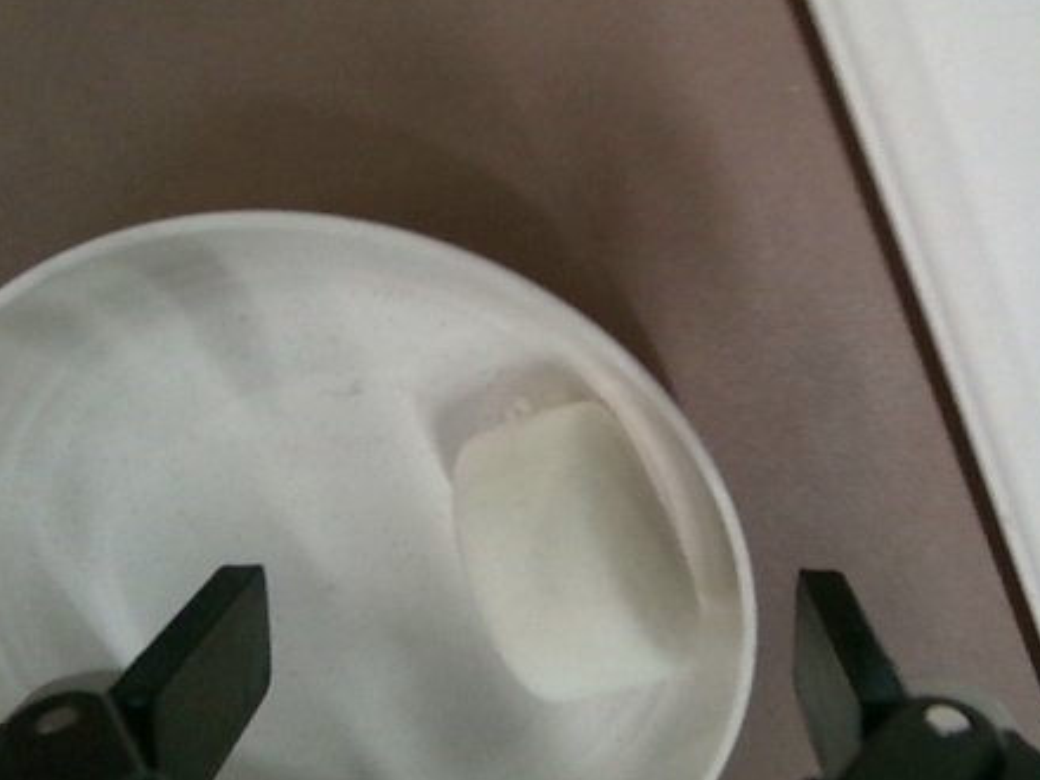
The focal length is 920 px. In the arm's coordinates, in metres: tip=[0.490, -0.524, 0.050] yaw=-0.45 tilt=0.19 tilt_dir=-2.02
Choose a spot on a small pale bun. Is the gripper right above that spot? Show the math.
Small pale bun: at (570, 544)
Going straight down, the gripper lands at: (542, 508)
Offset right in the image ≈ 0.006 m
Offset up in the image ≈ -0.008 m
Image right, in the arm's axes = (cos(yaw), sin(yaw)) = (cos(-0.45), sin(-0.45)) = (0.900, -0.435)
Image up, in the arm's axes = (-sin(yaw), cos(yaw)) = (0.435, 0.900)
Move = offset right × image right + offset up × image up = 0.006 × (0.900, -0.435) + (-0.008) × (0.435, 0.900) = (0.002, -0.010) m
Target = tip + move = (0.490, -0.524) + (0.002, -0.010) = (0.492, -0.534) m
Length of the move = √(0.002² + (-0.010)²) = 0.010 m
Lined up (within 0.02 m)? 0.010 < 0.02, so yes
